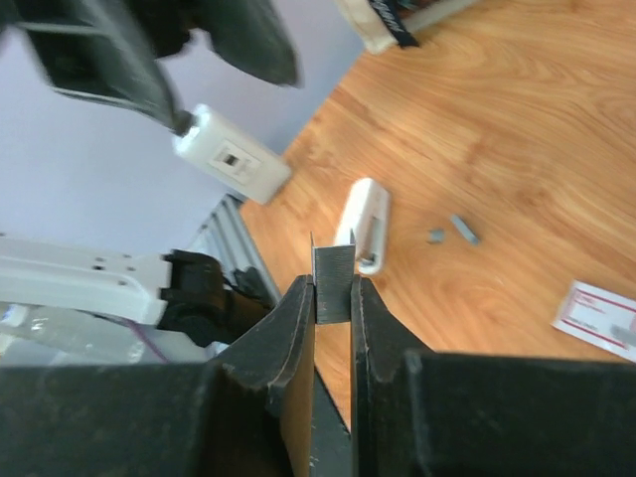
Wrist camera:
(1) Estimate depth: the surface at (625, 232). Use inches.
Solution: Approximately 12.1 in.
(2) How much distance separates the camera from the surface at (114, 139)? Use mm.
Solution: Looks like 658 mm.
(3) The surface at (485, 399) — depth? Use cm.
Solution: 3.1 cm from the camera.
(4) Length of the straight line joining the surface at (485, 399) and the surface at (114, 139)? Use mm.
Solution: About 724 mm.
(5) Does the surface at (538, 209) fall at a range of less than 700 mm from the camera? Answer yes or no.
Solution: yes
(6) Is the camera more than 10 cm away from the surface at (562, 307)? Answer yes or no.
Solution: yes
